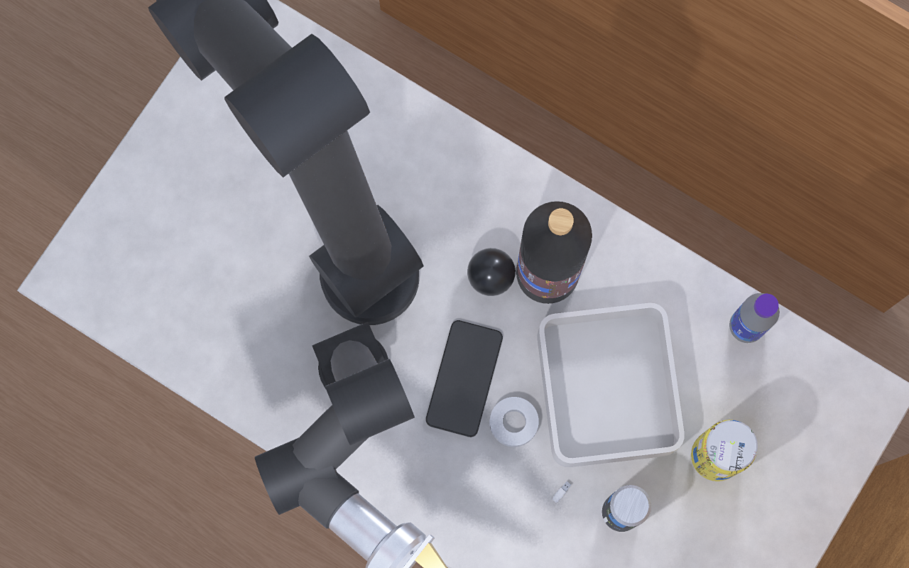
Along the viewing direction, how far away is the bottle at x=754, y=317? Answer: About 7.2 ft.
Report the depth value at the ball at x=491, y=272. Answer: About 7.5 ft.
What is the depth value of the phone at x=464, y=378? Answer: About 7.6 ft.
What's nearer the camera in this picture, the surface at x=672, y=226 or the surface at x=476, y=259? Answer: The surface at x=476, y=259.
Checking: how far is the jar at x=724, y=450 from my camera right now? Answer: About 7.1 ft.
